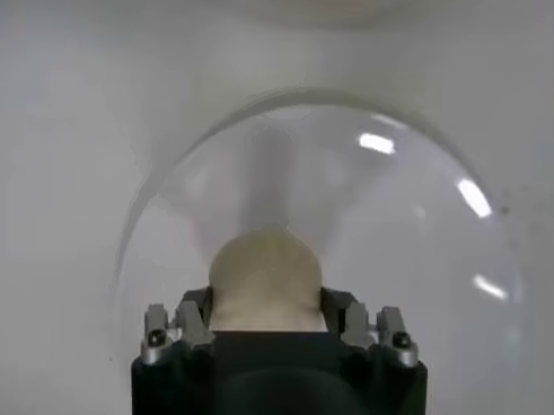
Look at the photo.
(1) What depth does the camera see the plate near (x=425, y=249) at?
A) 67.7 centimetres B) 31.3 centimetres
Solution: B
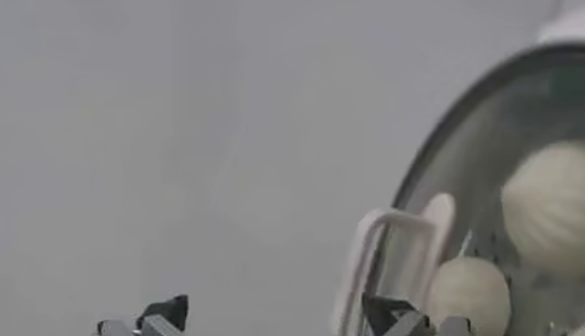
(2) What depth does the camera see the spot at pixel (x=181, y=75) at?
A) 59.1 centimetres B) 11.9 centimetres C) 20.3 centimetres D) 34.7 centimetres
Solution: A
